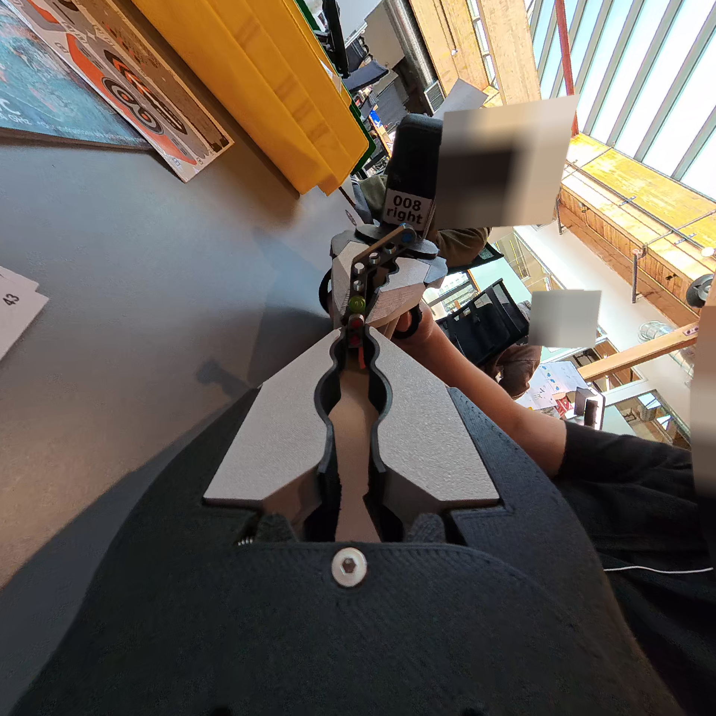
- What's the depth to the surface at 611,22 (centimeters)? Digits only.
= 463.0
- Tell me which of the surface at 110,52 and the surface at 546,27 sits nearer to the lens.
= surface at 110,52
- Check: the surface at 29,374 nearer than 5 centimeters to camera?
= No.
